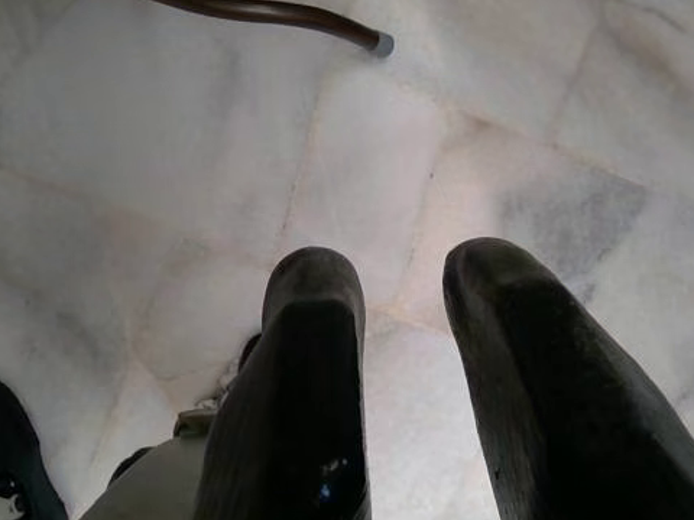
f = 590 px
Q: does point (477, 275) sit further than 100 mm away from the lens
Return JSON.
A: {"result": false}
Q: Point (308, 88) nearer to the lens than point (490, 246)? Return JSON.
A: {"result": false}
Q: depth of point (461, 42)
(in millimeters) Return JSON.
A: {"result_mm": 680}
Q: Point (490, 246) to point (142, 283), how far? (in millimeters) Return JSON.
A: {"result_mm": 602}
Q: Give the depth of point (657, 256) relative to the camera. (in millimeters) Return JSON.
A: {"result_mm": 694}
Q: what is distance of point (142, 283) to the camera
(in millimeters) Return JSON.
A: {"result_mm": 639}
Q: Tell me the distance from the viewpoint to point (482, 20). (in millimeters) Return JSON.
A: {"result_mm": 683}
